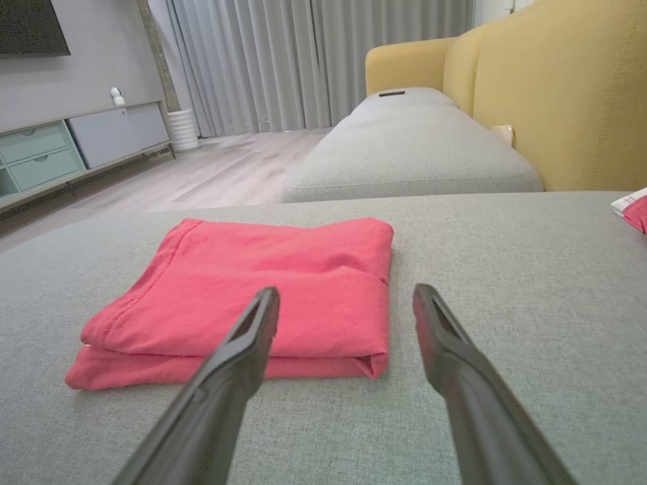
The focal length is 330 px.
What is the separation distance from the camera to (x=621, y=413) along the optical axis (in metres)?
0.151

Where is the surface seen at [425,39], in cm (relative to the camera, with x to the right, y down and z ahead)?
(100.6, -200.0, 333.6)

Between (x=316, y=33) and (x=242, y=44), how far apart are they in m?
0.813

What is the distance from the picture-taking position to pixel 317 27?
11.465ft

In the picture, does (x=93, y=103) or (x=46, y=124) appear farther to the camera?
(x=93, y=103)

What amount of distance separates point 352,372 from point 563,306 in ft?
0.510

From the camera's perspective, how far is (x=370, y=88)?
2838mm

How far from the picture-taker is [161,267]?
0.949 ft

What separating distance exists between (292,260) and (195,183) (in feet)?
7.182

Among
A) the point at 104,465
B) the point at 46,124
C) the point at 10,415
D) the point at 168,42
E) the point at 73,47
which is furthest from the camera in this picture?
the point at 168,42

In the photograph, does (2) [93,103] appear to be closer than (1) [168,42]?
Yes

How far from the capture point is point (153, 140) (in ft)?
9.480

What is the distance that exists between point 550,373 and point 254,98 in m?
4.216

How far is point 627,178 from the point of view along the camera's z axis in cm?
51.7

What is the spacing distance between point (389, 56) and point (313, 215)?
2692 millimetres

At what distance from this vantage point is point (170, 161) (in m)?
3.063

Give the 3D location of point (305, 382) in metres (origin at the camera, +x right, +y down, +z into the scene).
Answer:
(-0.011, 0.086, 0.197)

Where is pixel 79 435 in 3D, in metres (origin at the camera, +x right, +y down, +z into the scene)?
(-0.149, 0.118, 0.195)

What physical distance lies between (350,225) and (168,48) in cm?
426.3

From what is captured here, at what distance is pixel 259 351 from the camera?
82mm

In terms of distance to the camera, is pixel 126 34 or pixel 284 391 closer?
pixel 284 391

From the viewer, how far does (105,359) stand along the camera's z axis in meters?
0.219

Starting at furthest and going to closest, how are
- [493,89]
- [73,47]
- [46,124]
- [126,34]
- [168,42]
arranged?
[168,42], [126,34], [73,47], [46,124], [493,89]
